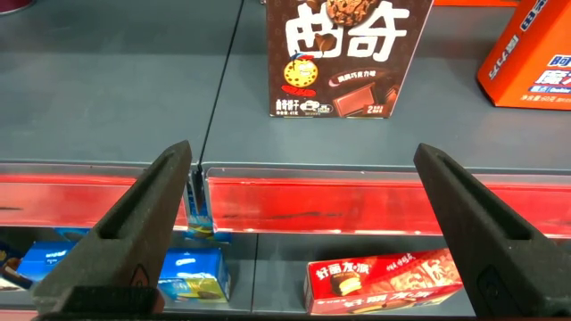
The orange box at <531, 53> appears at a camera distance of 187 millimeters.
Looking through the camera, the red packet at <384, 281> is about 417 millimeters away.
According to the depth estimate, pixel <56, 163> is 188 millimeters from the camera.
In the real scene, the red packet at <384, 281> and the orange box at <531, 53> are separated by 335 millimeters, point to point.
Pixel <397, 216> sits 194 millimeters from the camera.
